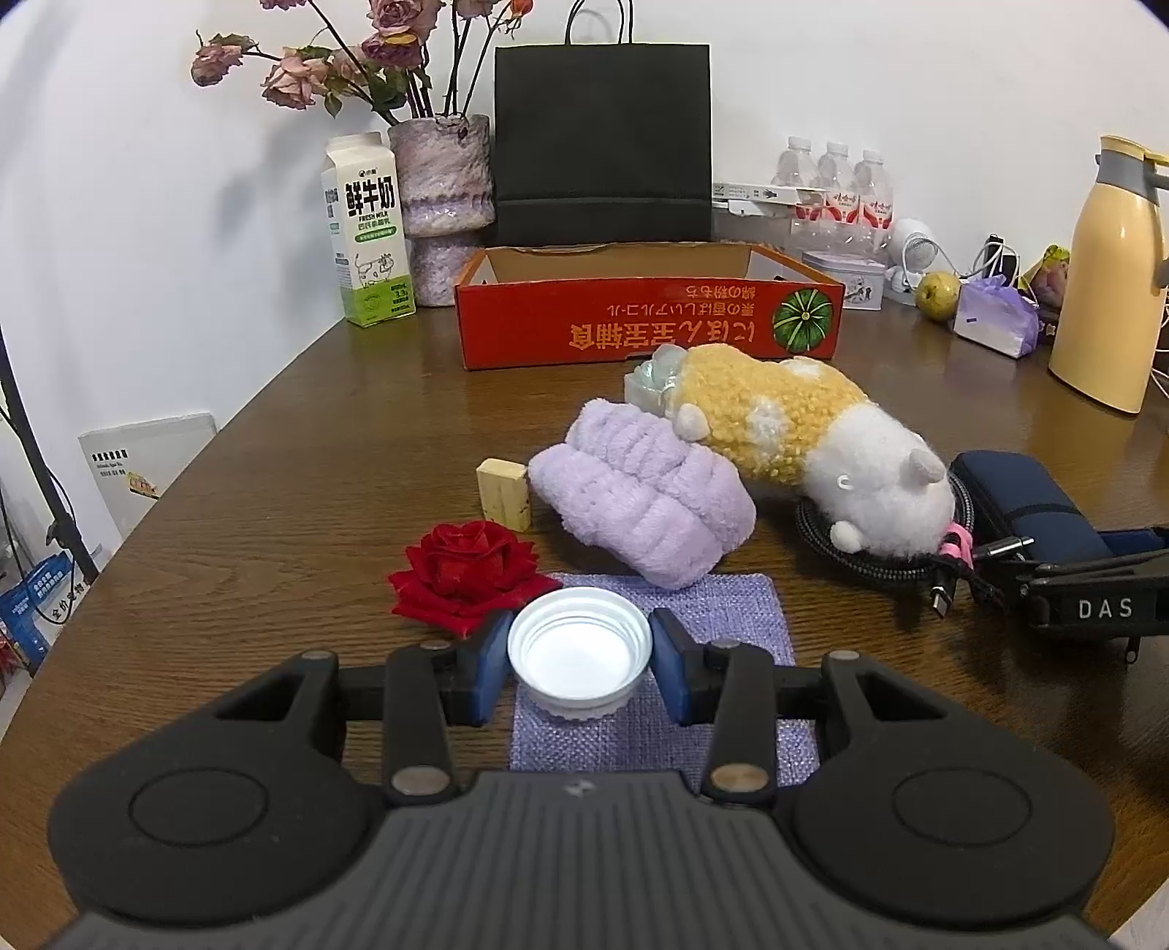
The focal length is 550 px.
[request] If an opening were sized for the black paper bag seen at column 603, row 133 but the lilac fluffy towel seen at column 663, row 503 needed to pass through, would it be too wide or too narrow?
[A] too narrow
[B] too wide
[reply] B
[request] Suppose someone insists the small pale wooden block seen at column 505, row 499 is not closer to the camera than the white round plastic cap seen at column 578, row 644. Are they wrong or right?
[A] right
[B] wrong
[reply] A
[request] Which way should I push the green pumpkin to get it farther from the white round plastic cap seen at column 578, row 644: right or left, from the camera's view?
[A] right
[B] left
[reply] A
[request] To touch the green pumpkin, would the camera have to travel farther than the white round plastic cap seen at column 578, row 644 is from it?
[A] yes
[B] no
[reply] A
[request] Were the photo printed and hung upside down on a wall, which of the green pumpkin or the small pale wooden block seen at column 505, row 499 would be seen nearer the floor?
[A] the small pale wooden block
[B] the green pumpkin
[reply] B
[request] In the camera image, which one lacks the other on its left side: the small pale wooden block seen at column 505, row 499 or the green pumpkin?
[A] the green pumpkin
[B] the small pale wooden block
[reply] B
